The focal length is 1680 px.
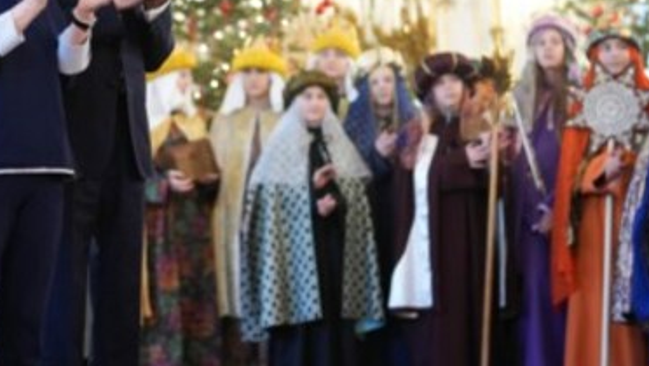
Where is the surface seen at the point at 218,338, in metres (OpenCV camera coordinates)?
(-0.44, 0.65, 6.99)

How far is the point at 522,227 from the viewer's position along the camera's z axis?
6.71 m

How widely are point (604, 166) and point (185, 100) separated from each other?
6.09ft

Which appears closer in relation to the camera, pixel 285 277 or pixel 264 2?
pixel 285 277

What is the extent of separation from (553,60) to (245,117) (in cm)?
137

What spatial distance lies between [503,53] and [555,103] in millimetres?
3059

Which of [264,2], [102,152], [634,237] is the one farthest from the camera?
[264,2]

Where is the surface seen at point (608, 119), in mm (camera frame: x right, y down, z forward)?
(1047, -236, 6305)

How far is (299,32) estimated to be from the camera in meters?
9.27

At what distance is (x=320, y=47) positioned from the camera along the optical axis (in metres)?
7.69

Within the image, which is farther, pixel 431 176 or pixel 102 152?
pixel 431 176

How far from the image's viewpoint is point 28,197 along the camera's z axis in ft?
11.6

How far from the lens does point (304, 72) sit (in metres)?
6.95

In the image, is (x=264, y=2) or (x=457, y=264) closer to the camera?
(x=457, y=264)

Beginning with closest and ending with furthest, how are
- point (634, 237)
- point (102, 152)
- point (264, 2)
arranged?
1. point (102, 152)
2. point (634, 237)
3. point (264, 2)

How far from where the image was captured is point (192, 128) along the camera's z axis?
712cm

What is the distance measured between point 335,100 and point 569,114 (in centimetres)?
101

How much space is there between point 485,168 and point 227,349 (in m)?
1.35

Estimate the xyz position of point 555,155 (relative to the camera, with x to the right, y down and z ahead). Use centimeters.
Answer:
(90, -11, 666)

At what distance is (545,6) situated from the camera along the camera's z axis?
9.76 meters

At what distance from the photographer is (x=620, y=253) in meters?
6.18

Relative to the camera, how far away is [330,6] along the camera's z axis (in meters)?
9.19

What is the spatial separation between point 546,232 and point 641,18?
2.78m
